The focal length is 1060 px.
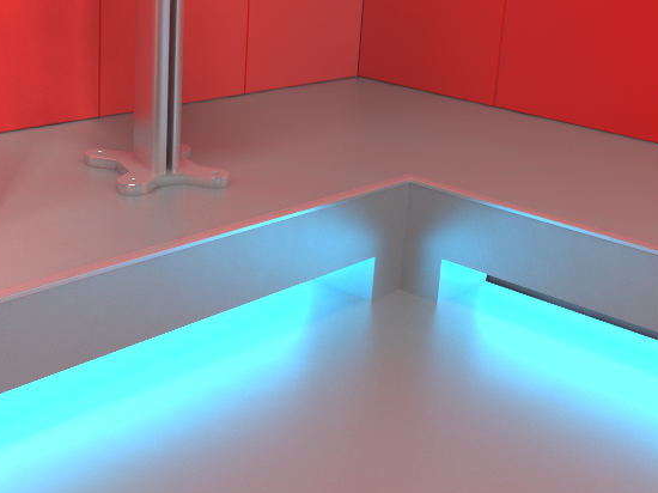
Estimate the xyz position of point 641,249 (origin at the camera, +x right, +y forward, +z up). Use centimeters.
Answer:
(57, 193, 0)

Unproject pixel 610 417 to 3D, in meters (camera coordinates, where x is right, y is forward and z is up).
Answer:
(0.48, 1.84, -0.29)

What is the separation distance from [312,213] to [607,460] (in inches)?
27.3

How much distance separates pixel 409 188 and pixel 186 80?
2.63 feet

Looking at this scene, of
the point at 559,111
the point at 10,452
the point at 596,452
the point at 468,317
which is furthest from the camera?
the point at 559,111

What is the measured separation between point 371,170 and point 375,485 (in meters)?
0.87

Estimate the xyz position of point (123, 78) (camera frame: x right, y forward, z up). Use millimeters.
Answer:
(-503, 2583, 412)

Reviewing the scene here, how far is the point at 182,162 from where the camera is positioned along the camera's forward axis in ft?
7.09

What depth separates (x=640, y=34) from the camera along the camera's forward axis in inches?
105

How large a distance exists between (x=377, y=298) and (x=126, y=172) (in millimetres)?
591

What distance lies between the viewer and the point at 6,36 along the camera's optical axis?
7.55 feet

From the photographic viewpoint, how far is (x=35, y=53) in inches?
93.3

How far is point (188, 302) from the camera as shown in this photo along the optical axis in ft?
5.97

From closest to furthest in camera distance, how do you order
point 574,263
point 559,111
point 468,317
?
1. point 574,263
2. point 468,317
3. point 559,111

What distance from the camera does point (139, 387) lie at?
1.83 meters

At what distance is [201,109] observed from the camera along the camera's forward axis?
2.72m

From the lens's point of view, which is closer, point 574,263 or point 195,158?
point 574,263

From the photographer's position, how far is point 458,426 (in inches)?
69.9

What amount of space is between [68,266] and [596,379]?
3.21 ft

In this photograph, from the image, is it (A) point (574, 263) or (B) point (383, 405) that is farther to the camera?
(A) point (574, 263)

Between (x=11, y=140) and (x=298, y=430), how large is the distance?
40.1 inches

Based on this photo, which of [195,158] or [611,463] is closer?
[611,463]

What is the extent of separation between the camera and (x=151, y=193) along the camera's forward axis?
203 centimetres
